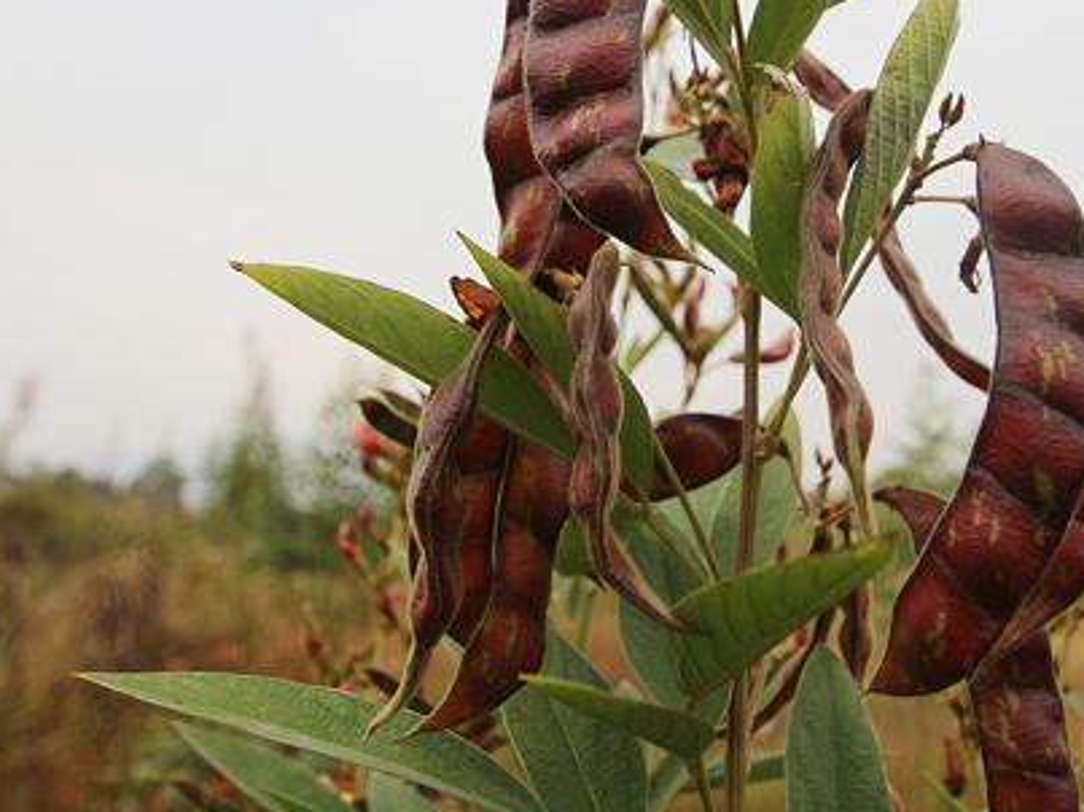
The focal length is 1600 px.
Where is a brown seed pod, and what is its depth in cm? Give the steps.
Pixel: (1012, 431)
Endpoints: (948, 684), (1066, 189)
Size in the image = sqrt((1066 - 948)^2 + (684 - 189)^2) = 509 px
True size: about 6.3 cm
Depth = focal length * true size / size in the image = 1600 * 6.3 / 509 = 19.8 cm
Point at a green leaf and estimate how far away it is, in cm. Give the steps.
Pixel: (332, 732)
Endpoints: (84, 673), (542, 807)
Size in the image = sqrt((542 - 84)^2 + (807 - 673)^2) = 477 px
True size: about 6.9 cm
Depth = focal length * true size / size in the image = 1600 * 6.9 / 477 = 23.1 cm
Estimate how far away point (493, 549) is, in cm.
22.5
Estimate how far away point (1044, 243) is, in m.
0.211
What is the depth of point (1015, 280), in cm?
20.6
